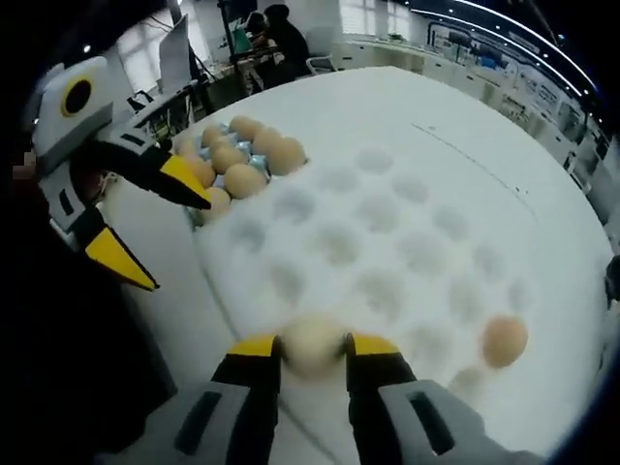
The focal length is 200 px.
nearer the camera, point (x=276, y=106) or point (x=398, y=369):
point (x=398, y=369)
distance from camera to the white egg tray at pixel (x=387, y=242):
6.2 inches
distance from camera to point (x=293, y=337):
4.2 inches
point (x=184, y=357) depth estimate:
5.6 inches
